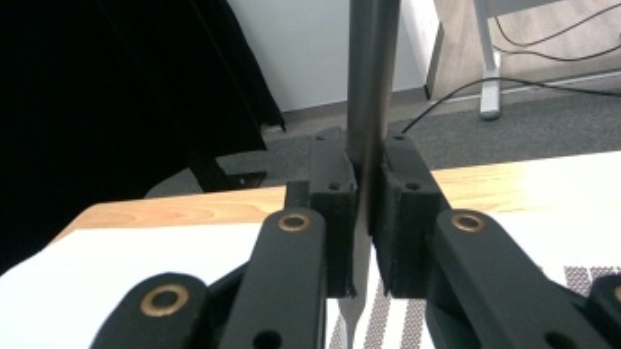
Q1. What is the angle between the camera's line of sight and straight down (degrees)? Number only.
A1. 58

